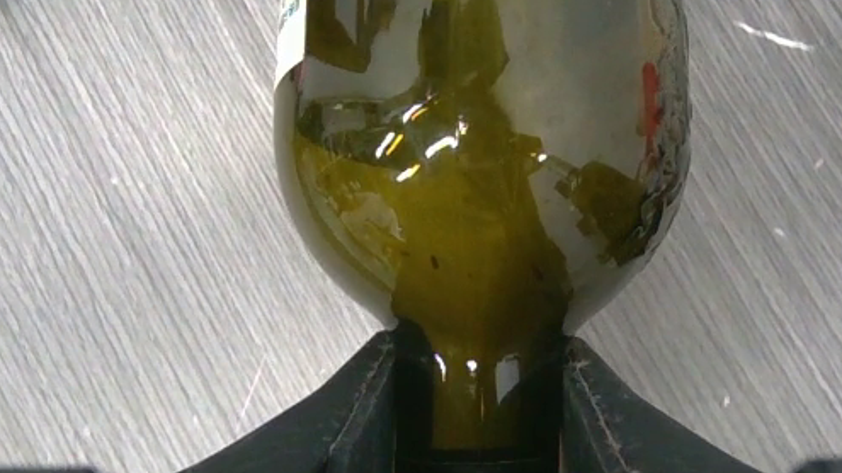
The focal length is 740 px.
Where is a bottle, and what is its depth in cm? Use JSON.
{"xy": [482, 104], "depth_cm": 10.8}
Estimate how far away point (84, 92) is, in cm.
24.1
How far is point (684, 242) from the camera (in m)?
0.227
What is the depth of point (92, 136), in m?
0.240
